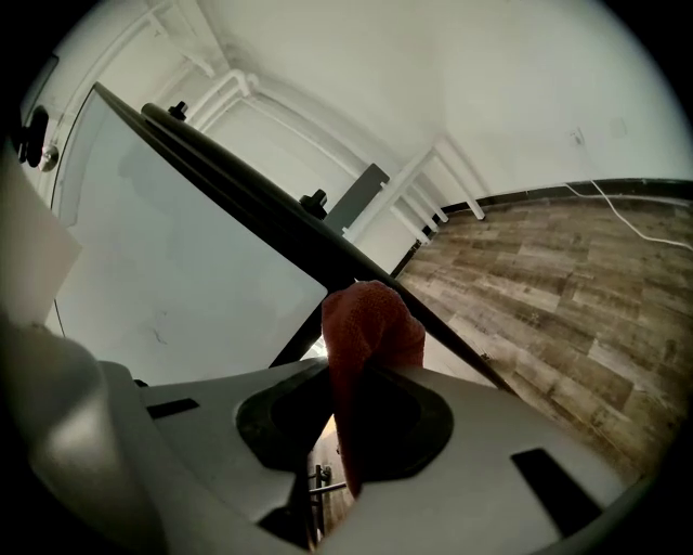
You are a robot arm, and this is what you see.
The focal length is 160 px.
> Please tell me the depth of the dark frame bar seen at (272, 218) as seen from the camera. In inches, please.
4.3
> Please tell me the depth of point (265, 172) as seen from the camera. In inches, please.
54.9
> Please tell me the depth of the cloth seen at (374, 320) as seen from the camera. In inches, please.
3.6
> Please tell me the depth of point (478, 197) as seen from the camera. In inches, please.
48.2
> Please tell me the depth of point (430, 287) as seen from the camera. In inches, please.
51.6
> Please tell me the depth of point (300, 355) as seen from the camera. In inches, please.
5.5
